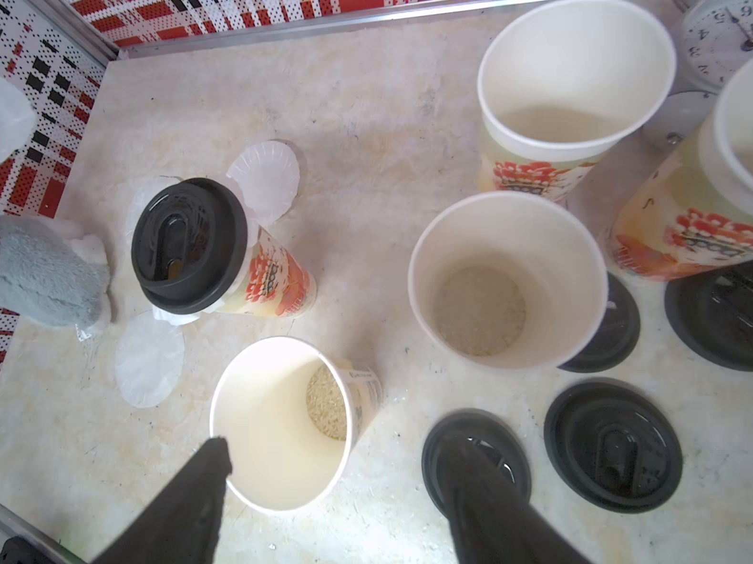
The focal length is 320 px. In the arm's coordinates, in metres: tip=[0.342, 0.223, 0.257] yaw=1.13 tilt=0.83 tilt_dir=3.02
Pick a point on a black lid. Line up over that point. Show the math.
Black lid: at (187, 243)
Where the gripper would land: (411, 413)
Offset right in the picture ~ -0.115 m
Offset up in the picture ~ 0.103 m
Picture right, in the arm's axes = (cos(yaw), sin(yaw)) = (cos(1.13), sin(1.13)) = (0.427, 0.904)
Picture up, in the arm's axes = (-sin(yaw), cos(yaw)) = (-0.904, 0.427)
Move = offset right * picture right + offset up * picture up = -0.115 * (0.427, 0.904) + 0.103 * (-0.904, 0.427) = (-0.142, -0.060) m
Target = tip + move = (0.342, 0.223) + (-0.142, -0.060) = (0.200, 0.163) m
Length of the move = sqrt((-0.142)**2 + (-0.060)**2) = 0.154 m
Lined up before the move (within 0.02 m)? 0.154 >= 0.02, so no
